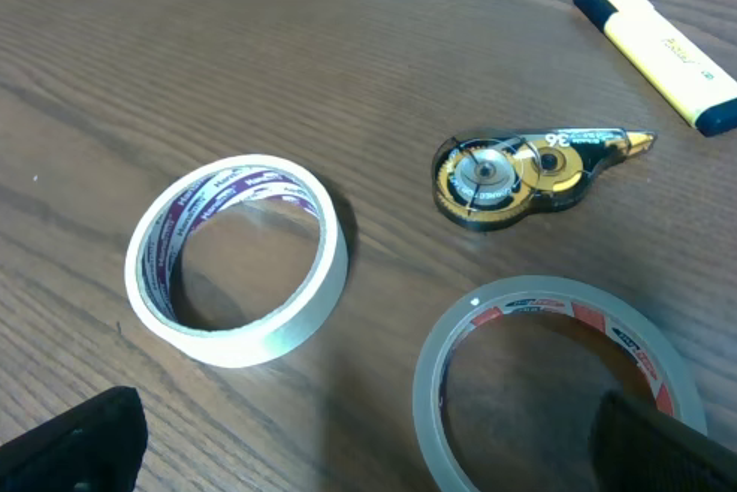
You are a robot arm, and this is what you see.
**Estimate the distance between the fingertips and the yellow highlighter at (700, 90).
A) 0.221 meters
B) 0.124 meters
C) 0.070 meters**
A

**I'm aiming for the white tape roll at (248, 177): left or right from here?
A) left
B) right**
A

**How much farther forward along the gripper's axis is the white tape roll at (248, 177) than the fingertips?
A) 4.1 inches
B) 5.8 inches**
B

